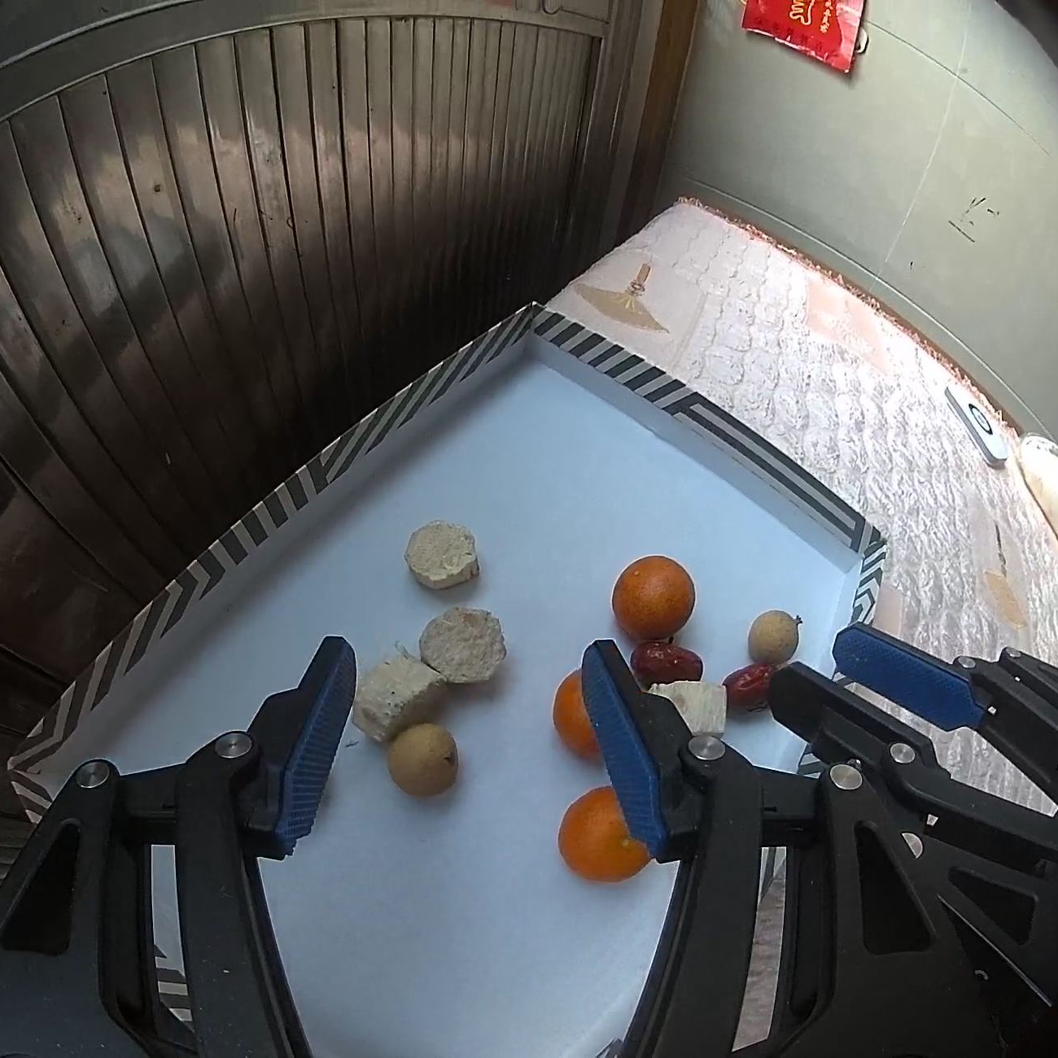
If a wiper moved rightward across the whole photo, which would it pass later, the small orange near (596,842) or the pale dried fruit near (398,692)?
The small orange.
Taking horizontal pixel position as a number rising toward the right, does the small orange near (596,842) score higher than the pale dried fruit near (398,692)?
Yes.
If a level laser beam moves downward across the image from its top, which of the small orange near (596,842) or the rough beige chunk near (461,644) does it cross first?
The rough beige chunk.
